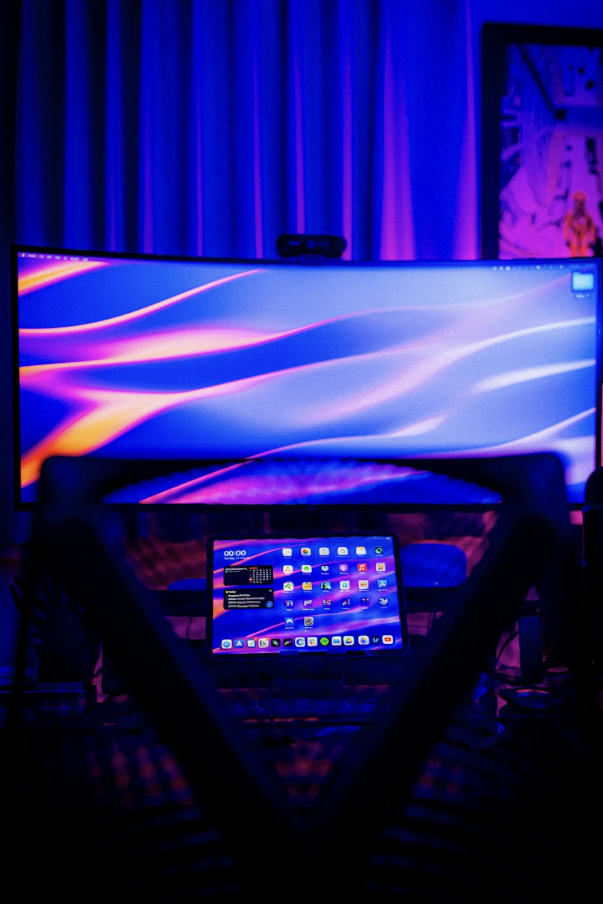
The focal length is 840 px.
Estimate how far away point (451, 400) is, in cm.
111.2
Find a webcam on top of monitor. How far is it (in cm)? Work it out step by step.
Location: (310, 245)
Opposite edges: (277, 245), (346, 244)
Size in pixels = sqrt((346 - 277)^2 + (245 - 244)^2) = 69 px
Actual size: about 9.5 cm
Distance from the camera = focal length * actual size / size in pixels = 840 * 9.5 / 69 = 115.7 cm
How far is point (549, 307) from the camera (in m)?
1.123
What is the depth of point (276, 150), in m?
1.455
